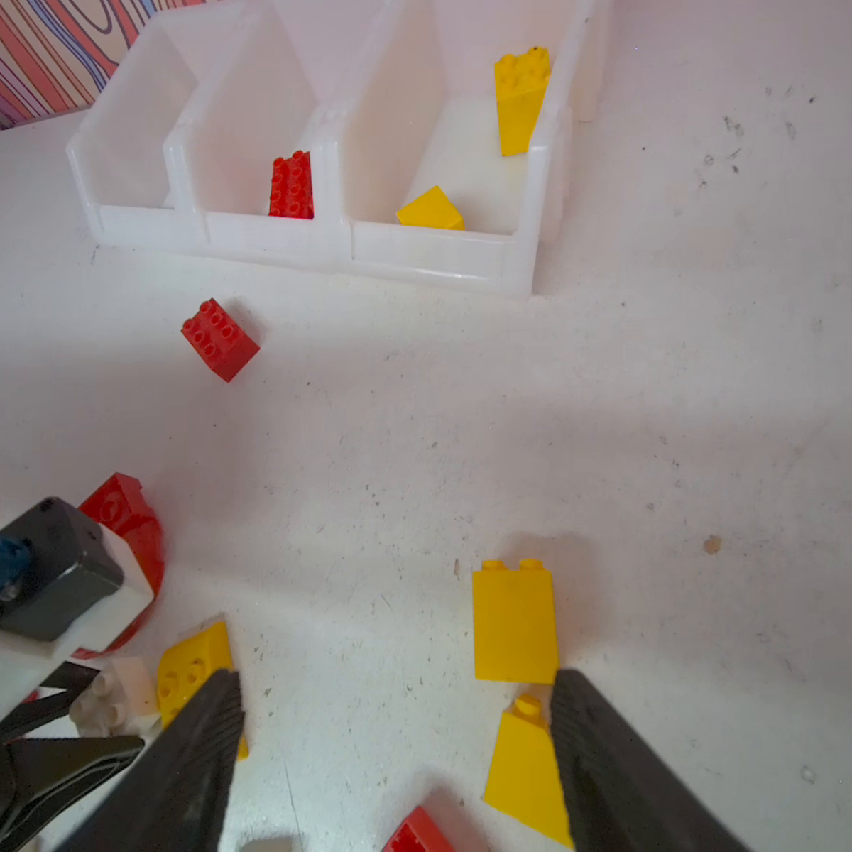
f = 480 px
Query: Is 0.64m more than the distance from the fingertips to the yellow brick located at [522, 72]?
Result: Yes
